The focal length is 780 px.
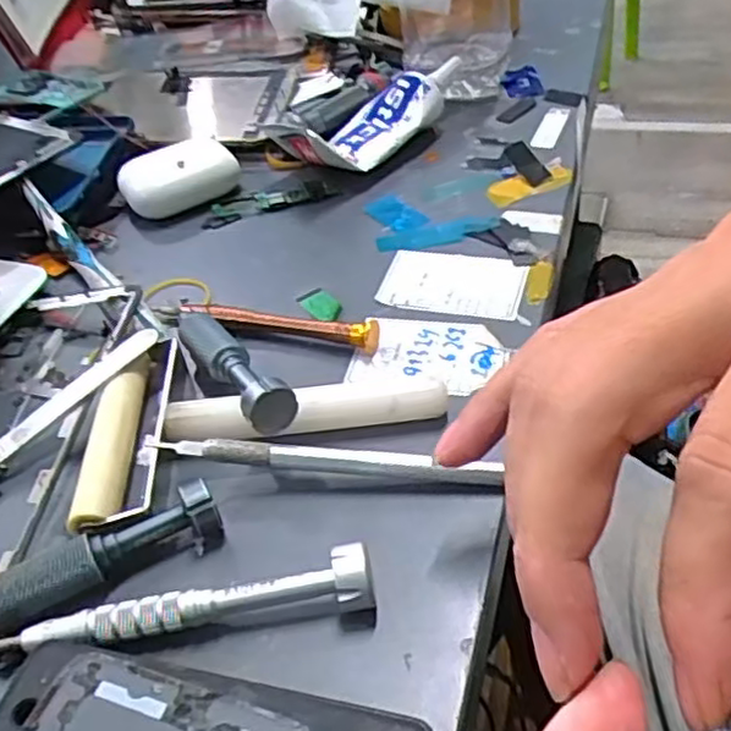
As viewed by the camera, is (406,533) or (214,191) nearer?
(406,533)

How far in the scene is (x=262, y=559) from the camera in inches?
9.63

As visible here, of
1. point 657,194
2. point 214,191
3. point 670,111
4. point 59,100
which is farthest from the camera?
point 670,111

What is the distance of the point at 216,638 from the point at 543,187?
0.26 meters

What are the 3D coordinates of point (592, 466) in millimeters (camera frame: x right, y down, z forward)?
(45, 20, 156)

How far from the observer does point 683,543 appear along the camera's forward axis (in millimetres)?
152

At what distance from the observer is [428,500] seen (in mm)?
253

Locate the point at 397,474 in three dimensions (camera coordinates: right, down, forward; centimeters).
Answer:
(1.1, 3.6, 25.6)

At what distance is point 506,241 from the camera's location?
0.35 meters

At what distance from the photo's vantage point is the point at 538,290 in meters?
0.32

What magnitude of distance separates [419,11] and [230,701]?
432 mm

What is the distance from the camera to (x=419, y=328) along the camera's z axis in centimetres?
31.5

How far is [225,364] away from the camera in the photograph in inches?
11.10

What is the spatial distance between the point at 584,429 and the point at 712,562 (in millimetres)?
34

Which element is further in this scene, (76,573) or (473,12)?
(473,12)

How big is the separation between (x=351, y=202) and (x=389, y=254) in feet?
0.16

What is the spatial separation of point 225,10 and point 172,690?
491 mm

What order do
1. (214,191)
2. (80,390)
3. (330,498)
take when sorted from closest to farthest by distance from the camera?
(330,498) → (80,390) → (214,191)

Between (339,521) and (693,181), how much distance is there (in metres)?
1.61

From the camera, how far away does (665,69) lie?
6.902 ft

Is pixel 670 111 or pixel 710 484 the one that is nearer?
pixel 710 484

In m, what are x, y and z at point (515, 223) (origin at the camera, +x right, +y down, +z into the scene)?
(0.069, -0.066, 0.360)

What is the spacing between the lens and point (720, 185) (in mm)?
1614
